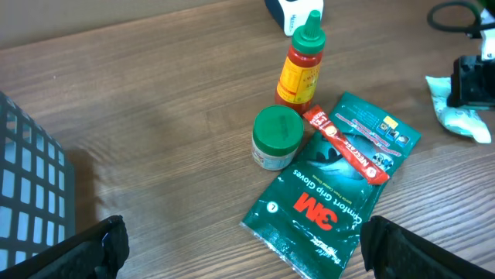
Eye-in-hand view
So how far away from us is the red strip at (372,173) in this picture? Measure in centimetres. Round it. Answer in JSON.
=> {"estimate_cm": 37}
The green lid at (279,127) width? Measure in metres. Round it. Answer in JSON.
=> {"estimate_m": 0.06}
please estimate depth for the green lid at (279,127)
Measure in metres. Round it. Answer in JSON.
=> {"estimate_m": 0.33}
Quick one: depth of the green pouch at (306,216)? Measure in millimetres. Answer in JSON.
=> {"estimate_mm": 342}
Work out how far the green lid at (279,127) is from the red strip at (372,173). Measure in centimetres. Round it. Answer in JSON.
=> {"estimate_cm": 16}
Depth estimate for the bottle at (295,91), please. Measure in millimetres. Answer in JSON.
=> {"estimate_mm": 366}
